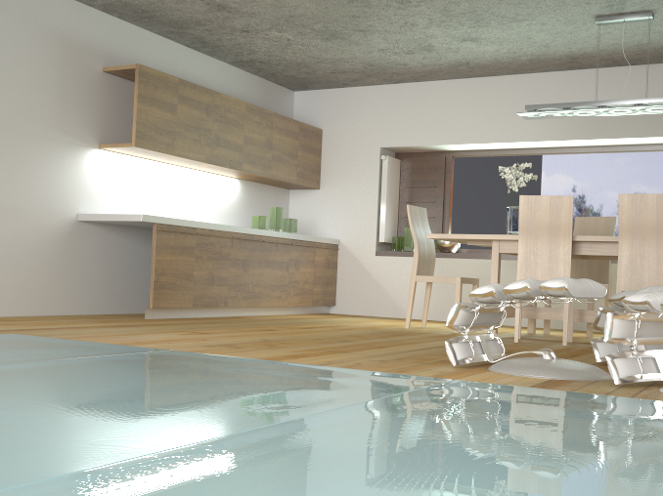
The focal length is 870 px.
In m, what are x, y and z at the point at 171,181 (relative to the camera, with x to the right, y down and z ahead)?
(-1.45, -0.61, 7.79)

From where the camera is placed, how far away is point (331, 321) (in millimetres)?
7628

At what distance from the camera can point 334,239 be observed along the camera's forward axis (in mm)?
9258

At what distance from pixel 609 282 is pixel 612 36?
79.5 inches

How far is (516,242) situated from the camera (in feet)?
21.0

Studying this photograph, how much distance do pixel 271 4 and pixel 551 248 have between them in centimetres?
277

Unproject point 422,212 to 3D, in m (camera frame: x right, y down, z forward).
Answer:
(0.77, -0.30, 7.38)

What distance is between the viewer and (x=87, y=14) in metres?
6.80

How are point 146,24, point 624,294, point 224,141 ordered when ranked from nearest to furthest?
point 624,294, point 146,24, point 224,141

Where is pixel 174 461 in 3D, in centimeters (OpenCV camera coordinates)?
(-32, 44, 175)

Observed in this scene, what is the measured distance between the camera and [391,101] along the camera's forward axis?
9.16 meters

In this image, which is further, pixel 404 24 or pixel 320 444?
pixel 404 24

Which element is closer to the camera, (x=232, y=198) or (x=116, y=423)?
(x=116, y=423)

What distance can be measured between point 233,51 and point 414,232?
2.52 m

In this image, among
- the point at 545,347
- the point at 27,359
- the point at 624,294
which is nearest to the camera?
the point at 27,359

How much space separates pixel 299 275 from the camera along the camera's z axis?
863 centimetres

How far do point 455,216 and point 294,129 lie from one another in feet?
6.31

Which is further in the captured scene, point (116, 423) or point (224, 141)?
point (224, 141)

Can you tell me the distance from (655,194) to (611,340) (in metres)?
2.36

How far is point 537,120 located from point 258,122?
105 inches

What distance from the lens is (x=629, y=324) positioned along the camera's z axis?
358 centimetres

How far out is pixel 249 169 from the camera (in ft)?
27.1

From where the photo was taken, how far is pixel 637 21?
6.77m
